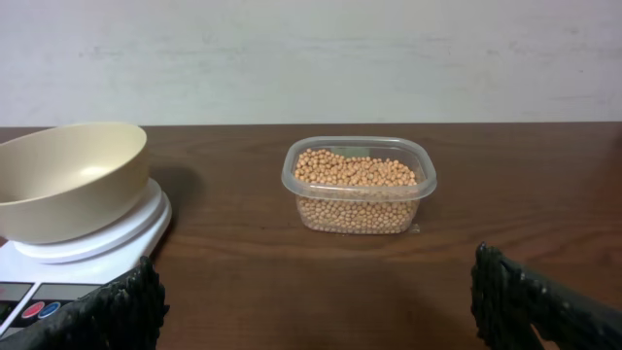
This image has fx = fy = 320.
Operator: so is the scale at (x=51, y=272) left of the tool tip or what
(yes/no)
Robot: yes
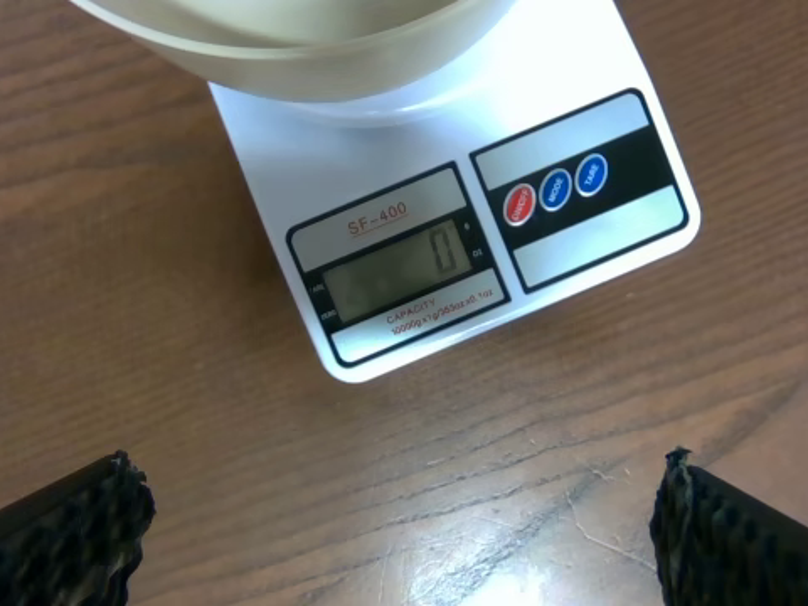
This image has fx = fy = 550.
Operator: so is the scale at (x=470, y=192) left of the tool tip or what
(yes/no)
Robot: no
